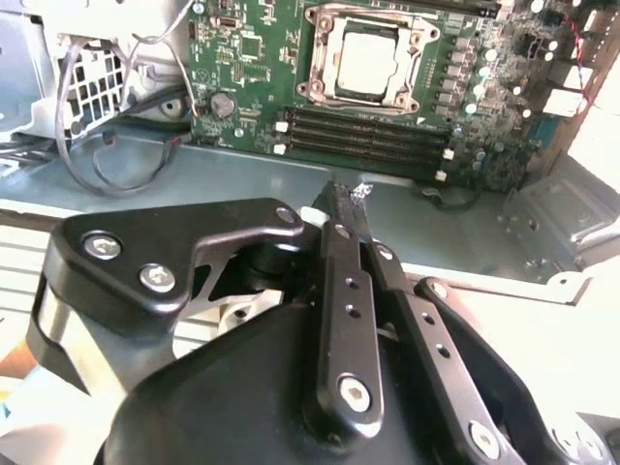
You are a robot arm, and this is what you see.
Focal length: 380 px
| point (x=467, y=240) camera depth (metres) | 0.28 |
| distance from camera to the cpu cover seen at (x=413, y=57) (metres) | 0.29 |
| viewer distance to the green board seen at (x=247, y=67) (metres) | 0.31 |
| point (x=493, y=118) depth from viewpoint (metres) | 0.32 |
